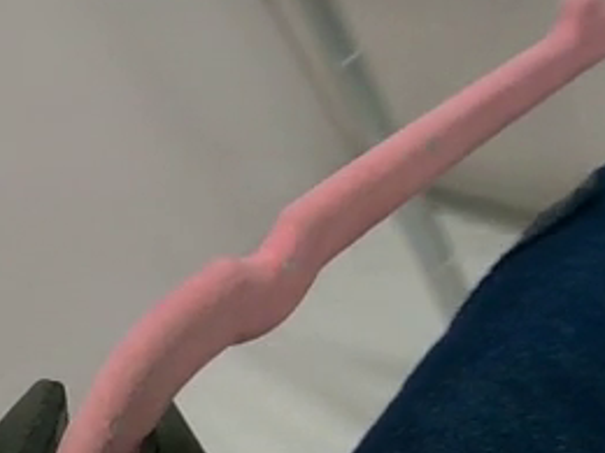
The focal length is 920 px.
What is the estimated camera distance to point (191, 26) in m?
0.879

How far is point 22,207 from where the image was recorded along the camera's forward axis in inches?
32.04

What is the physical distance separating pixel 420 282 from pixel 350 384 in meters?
0.123

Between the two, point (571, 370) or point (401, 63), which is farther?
point (401, 63)

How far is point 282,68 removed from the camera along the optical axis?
37.54 inches

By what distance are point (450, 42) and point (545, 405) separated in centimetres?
64.3

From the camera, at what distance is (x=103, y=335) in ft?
2.938

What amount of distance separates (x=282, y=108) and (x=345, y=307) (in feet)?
0.725

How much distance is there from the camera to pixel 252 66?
36.66 inches

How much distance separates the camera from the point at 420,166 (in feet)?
0.522

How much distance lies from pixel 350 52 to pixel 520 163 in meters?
0.348

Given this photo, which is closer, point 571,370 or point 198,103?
point 571,370

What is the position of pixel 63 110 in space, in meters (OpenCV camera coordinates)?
(-0.216, -0.106, 0.818)

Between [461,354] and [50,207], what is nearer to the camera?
[461,354]

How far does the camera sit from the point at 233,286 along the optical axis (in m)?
0.127

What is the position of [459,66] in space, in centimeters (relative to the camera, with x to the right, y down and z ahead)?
(12.6, -13.2, 80.7)

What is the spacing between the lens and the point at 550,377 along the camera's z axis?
188 mm

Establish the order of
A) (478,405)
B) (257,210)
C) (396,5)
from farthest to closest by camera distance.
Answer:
(257,210)
(396,5)
(478,405)

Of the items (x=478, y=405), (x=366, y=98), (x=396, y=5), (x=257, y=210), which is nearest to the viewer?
(x=478, y=405)

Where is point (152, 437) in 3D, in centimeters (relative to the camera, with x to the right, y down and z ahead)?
(-1.8, 2.6, 11.1)

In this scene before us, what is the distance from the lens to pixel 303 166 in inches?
39.28

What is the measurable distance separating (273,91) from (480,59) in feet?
0.793
